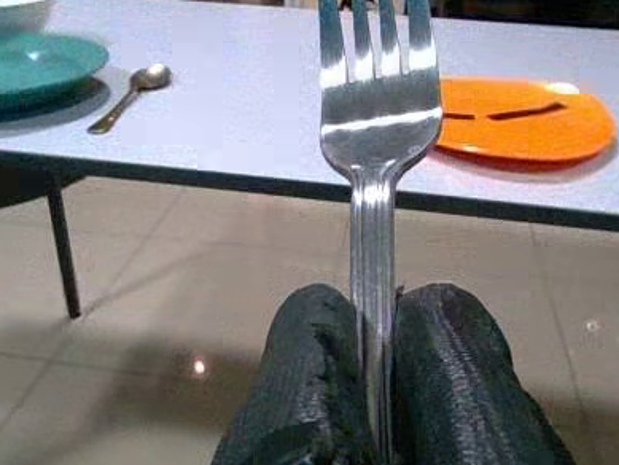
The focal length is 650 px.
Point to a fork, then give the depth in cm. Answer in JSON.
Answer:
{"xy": [366, 67], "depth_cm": 12.9}

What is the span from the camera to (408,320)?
0.086 metres

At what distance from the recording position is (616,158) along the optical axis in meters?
0.524

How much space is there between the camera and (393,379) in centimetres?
8.5

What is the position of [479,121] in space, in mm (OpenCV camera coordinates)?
(150, -97, 574)

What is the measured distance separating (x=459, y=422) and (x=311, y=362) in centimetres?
1.8

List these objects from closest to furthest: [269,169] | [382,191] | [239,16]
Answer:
[382,191]
[269,169]
[239,16]

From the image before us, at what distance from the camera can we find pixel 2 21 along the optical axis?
2.329 ft

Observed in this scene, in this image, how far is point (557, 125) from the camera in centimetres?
56.6

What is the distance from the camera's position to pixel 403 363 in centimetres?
8.0

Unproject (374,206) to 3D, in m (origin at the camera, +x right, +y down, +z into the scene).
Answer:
(0.011, -0.004, 0.111)

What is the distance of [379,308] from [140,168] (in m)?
0.425

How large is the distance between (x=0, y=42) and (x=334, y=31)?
67.2cm

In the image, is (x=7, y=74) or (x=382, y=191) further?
(x=7, y=74)

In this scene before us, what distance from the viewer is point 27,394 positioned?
1.188 meters

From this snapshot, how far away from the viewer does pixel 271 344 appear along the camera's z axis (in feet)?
0.267

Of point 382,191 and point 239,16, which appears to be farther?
point 239,16

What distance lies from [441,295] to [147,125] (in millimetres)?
512
